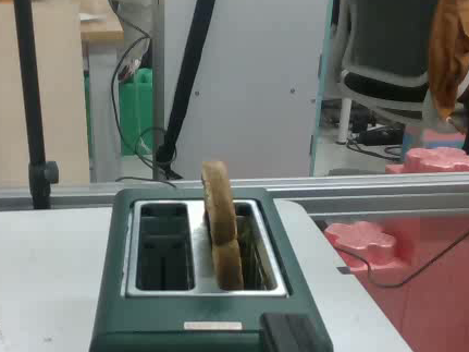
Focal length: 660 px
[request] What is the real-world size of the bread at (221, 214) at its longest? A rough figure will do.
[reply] 0.08 m.
